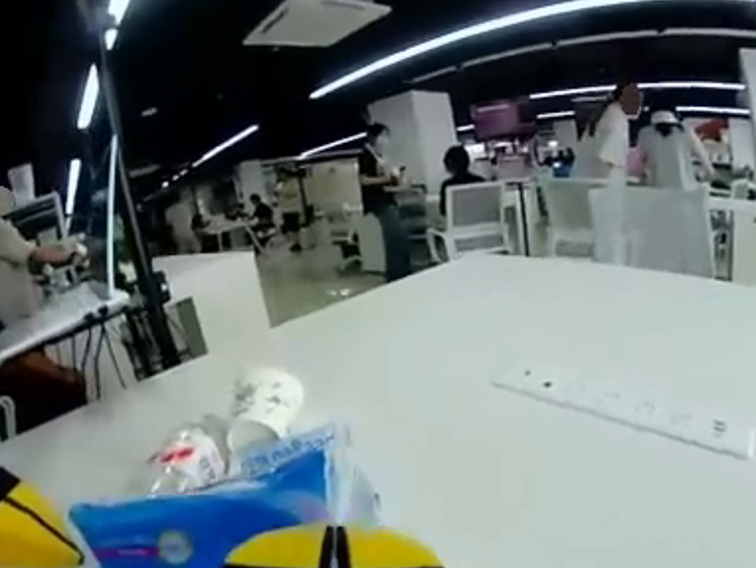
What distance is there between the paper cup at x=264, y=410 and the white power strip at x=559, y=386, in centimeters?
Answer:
30.7 cm
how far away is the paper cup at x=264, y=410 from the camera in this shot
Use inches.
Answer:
14.6 in
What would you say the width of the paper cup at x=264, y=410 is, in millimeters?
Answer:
55 mm
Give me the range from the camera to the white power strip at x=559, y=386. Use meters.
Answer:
0.396 m
